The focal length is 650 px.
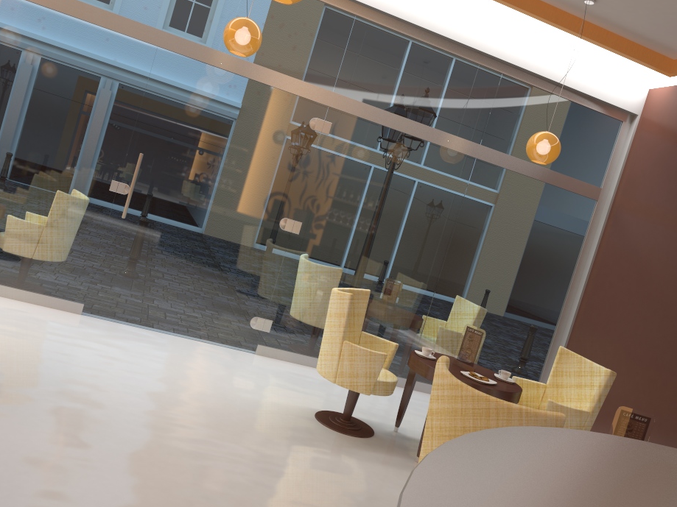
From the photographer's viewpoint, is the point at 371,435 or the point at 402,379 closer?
the point at 371,435

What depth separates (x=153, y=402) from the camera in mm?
4291

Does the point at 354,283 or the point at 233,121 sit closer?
the point at 233,121

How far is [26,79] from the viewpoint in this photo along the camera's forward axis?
5508 millimetres

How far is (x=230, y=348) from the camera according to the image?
6295mm

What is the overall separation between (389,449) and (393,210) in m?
2.58

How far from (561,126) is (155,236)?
4324 millimetres

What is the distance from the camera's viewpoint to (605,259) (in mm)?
6990

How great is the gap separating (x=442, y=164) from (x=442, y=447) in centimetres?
539

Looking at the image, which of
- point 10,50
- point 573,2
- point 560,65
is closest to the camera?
point 10,50

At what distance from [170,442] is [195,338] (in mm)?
2481

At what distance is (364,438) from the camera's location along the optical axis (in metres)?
4.85

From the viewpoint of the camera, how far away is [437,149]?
259 inches

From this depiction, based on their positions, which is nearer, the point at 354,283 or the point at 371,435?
the point at 371,435

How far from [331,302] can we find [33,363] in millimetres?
2081

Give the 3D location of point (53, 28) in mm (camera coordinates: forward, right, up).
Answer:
(5507, -2420, 1914)

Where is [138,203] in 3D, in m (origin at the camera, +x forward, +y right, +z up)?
(5.89, -1.81, 0.45)

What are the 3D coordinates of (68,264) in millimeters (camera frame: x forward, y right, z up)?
(5801, -2406, -98)

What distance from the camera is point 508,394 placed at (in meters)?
4.65

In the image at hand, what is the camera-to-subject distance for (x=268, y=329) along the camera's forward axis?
6.37 metres

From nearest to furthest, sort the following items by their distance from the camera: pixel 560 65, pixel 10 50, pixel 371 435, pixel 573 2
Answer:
pixel 371 435, pixel 10 50, pixel 573 2, pixel 560 65

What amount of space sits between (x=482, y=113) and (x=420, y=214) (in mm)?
1218

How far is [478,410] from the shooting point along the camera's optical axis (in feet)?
9.07
